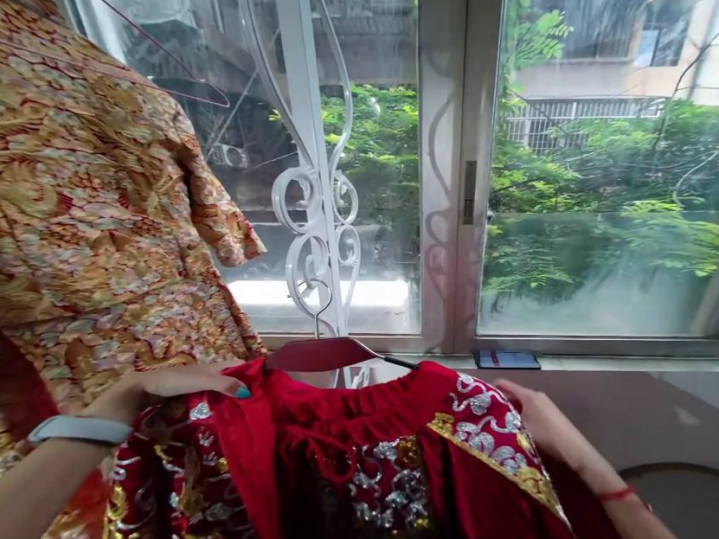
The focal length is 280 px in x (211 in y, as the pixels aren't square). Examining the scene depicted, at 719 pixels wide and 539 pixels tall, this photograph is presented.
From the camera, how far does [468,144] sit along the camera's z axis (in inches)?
21.32

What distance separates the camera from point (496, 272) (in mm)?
2381

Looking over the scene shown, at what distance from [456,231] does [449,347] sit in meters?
0.441

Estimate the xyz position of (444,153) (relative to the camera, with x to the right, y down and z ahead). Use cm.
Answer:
(18.0, -33.1, 55.8)

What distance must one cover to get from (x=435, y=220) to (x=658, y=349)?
834 millimetres

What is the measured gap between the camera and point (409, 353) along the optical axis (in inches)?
32.75

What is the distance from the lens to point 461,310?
2.393ft

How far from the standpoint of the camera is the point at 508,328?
0.727 meters

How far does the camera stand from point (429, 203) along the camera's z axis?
24.30 inches

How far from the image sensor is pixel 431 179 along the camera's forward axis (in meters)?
0.594

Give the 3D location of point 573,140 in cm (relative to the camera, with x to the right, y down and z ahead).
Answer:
(403.8, -328.4, 439.2)

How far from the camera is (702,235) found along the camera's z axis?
1.369 metres

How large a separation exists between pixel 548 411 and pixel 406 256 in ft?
1.674

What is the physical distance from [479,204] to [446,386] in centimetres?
51.1

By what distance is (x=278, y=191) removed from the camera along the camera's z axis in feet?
0.897

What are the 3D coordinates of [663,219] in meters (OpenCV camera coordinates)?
(1.946, -0.427, 1.387)
